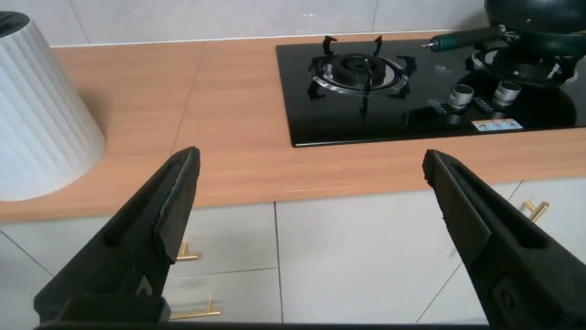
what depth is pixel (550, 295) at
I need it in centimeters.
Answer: 6.4 centimeters.
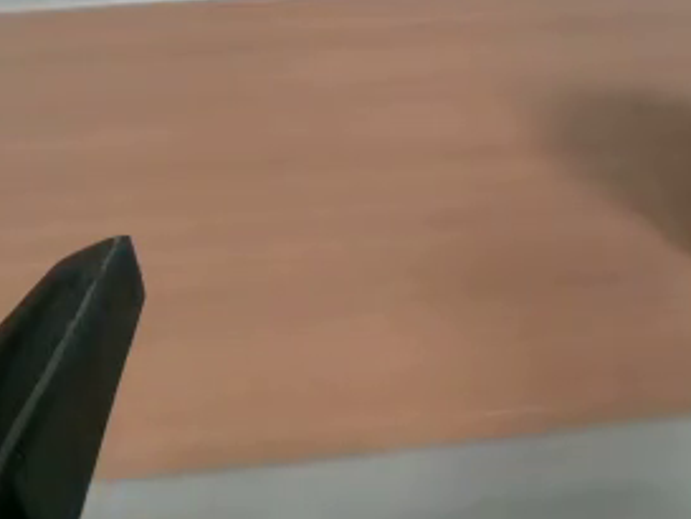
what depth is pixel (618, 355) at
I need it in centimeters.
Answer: 41.1 centimeters.
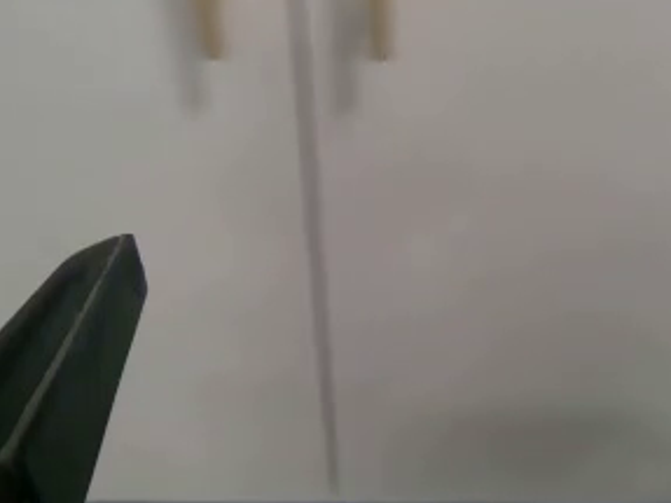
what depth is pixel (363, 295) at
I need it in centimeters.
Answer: 49.5 centimeters.
